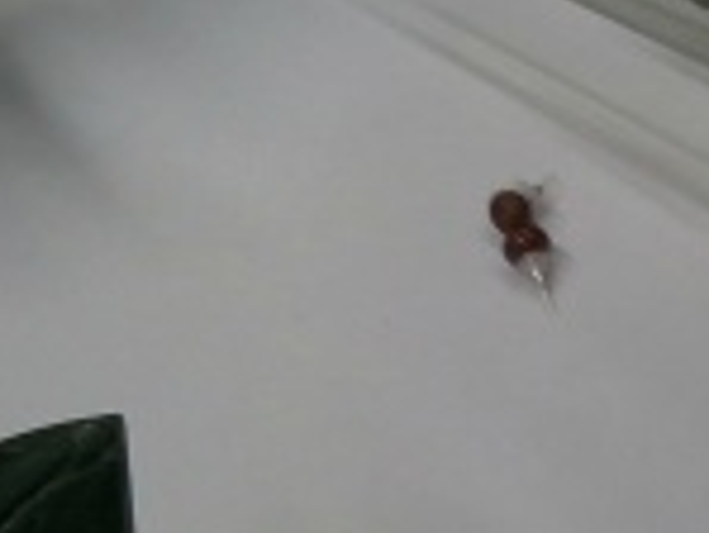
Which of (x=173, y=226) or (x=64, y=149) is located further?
(x=64, y=149)

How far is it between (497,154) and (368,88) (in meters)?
0.056

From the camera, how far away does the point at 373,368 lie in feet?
0.779

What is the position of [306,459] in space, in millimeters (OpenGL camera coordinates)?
(-10, -42, -227)

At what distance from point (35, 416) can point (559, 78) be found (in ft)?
0.530

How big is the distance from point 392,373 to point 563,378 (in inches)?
1.57

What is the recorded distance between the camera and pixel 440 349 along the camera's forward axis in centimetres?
23.5

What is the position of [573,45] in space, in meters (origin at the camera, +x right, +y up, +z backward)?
(0.063, 0.062, -0.294)

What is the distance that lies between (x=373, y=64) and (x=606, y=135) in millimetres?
84

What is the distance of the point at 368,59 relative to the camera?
323 mm

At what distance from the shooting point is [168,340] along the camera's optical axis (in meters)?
0.267

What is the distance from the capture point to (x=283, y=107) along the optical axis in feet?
1.046

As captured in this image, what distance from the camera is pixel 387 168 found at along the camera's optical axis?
0.284 m

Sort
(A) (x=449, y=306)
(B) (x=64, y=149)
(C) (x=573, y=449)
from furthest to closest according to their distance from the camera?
(B) (x=64, y=149) → (A) (x=449, y=306) → (C) (x=573, y=449)

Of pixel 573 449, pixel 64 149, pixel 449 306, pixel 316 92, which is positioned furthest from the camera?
pixel 64 149

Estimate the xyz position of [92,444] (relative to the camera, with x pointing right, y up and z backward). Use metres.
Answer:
(-0.018, -0.013, -0.078)

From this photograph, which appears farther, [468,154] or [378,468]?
[468,154]

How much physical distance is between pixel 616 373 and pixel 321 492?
67mm

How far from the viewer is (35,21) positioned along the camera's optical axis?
406mm

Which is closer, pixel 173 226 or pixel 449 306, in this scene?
pixel 449 306

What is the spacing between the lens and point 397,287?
25.2 centimetres

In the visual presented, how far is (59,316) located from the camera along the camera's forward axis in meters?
0.286
